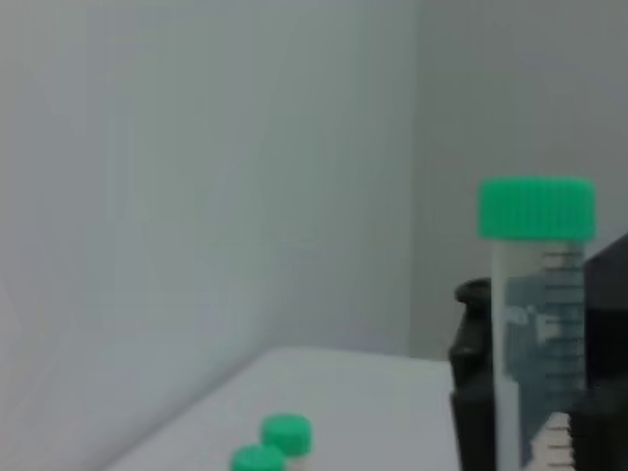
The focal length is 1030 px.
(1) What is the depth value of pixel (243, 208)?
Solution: 78cm
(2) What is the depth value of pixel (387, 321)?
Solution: 112cm
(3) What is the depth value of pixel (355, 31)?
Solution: 97cm
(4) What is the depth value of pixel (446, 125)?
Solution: 116cm
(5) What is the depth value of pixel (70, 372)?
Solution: 59cm
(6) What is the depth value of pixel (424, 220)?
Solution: 119cm
